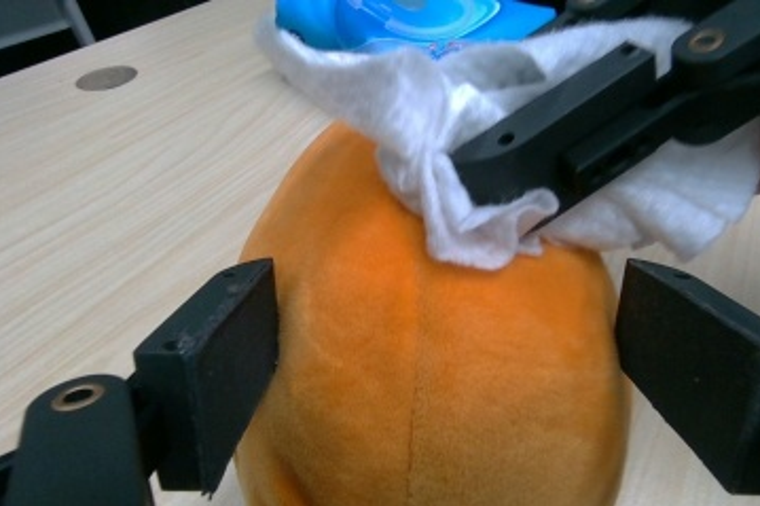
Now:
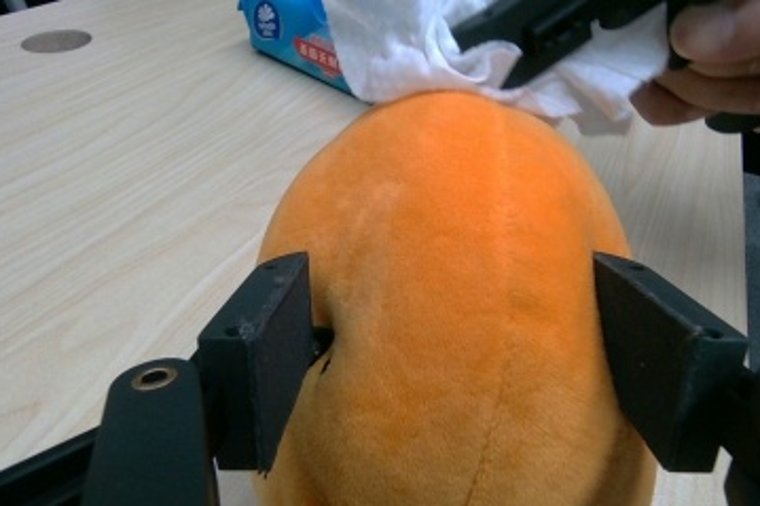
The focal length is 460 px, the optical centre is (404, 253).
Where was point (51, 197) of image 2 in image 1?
[95, 234]
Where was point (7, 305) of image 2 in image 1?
[53, 342]
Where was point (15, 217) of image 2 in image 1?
[63, 254]
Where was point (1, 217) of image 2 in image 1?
[51, 254]
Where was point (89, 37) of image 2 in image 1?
[136, 71]
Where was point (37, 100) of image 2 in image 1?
[86, 138]
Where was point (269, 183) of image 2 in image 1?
hidden
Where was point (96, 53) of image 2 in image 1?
[140, 88]
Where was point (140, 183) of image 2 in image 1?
[175, 217]
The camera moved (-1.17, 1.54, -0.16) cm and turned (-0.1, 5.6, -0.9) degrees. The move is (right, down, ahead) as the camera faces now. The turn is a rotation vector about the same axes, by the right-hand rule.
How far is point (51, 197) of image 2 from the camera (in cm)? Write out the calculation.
Match in image 1: (95, 234)
Lens distortion: small
With the camera's turn undone = (95, 234) rotated by (0.1, -5.6, 0.9) degrees = (25, 226)
Disparity in y = 226 − 197 = 29 px
Pixels from centre = 226 − 253 = -27 px
Depth = (focal length × move down − pixels from centre × move ahead) ÷ disparity = (460 × 1.54 − (-27) × (-0.16)) ÷ 29 = (708.4 − 4.32) ÷ 29 = 704.08 ÷ 29 = 24.3 cm
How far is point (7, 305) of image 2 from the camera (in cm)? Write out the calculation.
Match in image 1: (53, 342)
Lens distortion: small
With the camera's turn undone = (53, 342) rotated by (0.1, -5.6, 0.9) degrees = (-26, 342)
Disparity in y = 342 − 305 = 37 px
Pixels from centre = 342 − 253 = 89 px
Depth = (focal length × move down − pixels from centre × move ahead) ÷ disparity = (460 × 1.54 − 89 × (-0.16)) ÷ 37 = (708.4 − (-14.24)) ÷ 37 = 722.64 ÷ 37 = 19.5 cm
